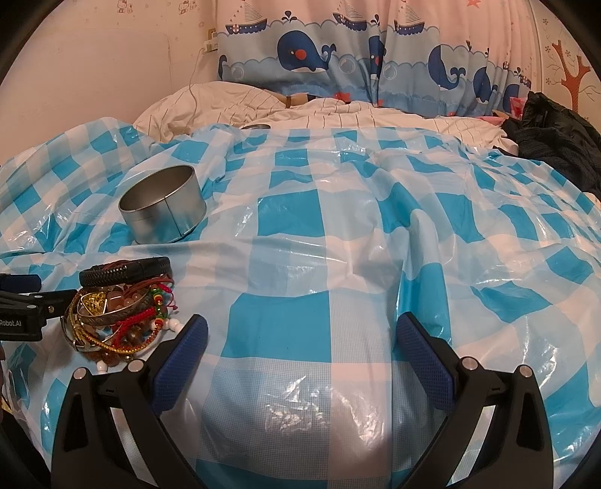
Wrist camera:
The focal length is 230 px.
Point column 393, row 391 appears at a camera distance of 0.087 metres.
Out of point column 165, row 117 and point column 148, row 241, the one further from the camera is point column 165, row 117.
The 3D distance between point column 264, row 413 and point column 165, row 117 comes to 0.865 metres.
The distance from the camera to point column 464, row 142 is 0.548 metres.
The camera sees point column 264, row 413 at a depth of 0.081 metres.
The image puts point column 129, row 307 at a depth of 0.112 metres.
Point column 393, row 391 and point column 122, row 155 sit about 0.615 metres from each other.
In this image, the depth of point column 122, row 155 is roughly 0.382 metres.
